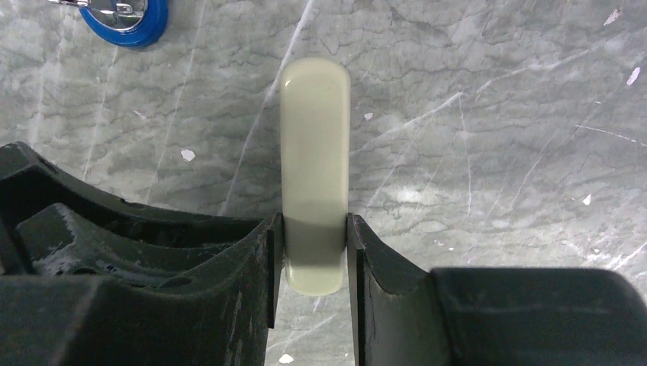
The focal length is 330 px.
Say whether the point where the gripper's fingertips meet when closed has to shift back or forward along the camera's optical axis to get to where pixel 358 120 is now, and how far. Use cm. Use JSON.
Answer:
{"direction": "forward", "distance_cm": 2.0}

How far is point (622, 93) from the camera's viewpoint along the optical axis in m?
0.163

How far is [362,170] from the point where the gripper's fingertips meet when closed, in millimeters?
46

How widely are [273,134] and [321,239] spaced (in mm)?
63

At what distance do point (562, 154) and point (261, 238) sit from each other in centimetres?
16.4

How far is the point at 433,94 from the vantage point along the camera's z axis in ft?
0.537

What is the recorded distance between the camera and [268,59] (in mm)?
158

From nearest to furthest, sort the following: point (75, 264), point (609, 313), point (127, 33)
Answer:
point (609, 313), point (75, 264), point (127, 33)

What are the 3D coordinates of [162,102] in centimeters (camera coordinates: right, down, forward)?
(-8.4, -4.0, 16.6)

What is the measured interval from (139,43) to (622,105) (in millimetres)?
237

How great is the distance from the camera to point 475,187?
18.3cm

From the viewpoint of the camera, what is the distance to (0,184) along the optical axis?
8.7cm

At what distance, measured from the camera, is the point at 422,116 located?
0.168 metres

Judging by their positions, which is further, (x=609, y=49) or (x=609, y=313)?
(x=609, y=49)

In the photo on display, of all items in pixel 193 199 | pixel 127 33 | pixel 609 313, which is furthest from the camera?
pixel 193 199

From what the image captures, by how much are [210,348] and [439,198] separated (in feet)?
0.497

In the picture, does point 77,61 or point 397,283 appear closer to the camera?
point 397,283

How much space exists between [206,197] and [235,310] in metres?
0.122

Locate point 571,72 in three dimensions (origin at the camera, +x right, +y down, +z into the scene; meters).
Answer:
(0.118, -0.053, 0.159)

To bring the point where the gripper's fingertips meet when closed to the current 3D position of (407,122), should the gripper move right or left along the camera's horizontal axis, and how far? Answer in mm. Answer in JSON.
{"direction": "right", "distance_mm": 46}

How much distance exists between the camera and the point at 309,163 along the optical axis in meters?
0.134

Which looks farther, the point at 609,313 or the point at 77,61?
the point at 77,61

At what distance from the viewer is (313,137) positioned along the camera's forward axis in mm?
131

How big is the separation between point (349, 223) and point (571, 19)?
0.138 metres

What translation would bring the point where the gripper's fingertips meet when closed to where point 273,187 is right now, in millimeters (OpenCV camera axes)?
(-25, -15, 35)

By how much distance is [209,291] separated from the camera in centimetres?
6.4

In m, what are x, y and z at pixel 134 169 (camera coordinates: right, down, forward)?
(-0.107, -0.006, 0.181)
